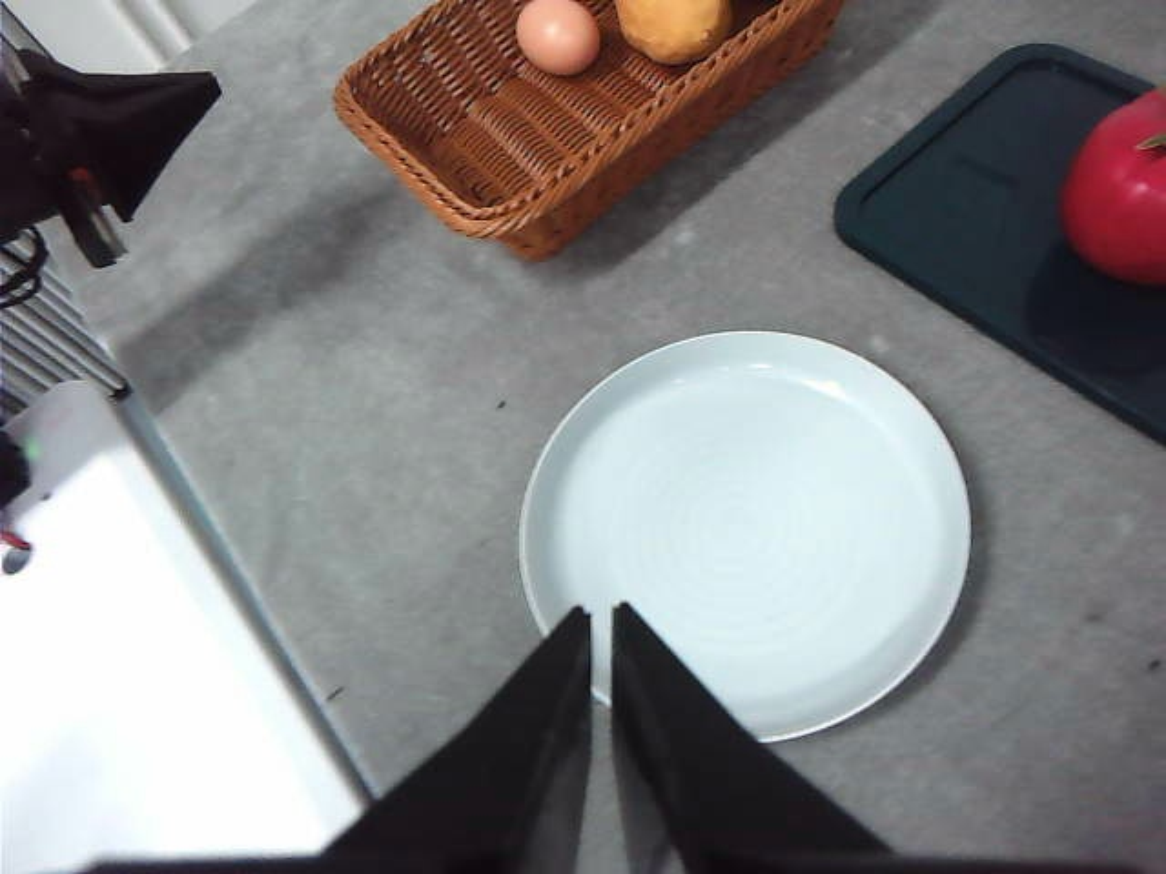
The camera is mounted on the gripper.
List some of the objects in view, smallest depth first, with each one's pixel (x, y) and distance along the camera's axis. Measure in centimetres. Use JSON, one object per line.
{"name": "white plate", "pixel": [784, 512], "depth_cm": 35.5}
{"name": "black tray", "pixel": [962, 210], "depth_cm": 40.6}
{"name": "brown wicker basket", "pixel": [503, 148], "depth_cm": 51.2}

